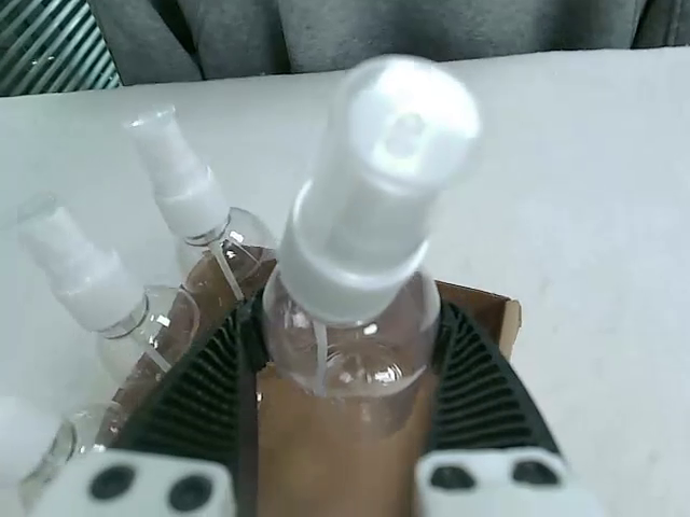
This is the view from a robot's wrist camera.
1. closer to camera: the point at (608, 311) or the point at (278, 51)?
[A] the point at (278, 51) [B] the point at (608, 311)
B
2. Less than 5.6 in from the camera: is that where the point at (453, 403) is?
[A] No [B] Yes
B
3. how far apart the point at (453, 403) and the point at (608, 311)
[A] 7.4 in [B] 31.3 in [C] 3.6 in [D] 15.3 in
A
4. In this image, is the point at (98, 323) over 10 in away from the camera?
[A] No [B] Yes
A
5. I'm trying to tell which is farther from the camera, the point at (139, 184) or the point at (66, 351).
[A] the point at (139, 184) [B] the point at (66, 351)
A
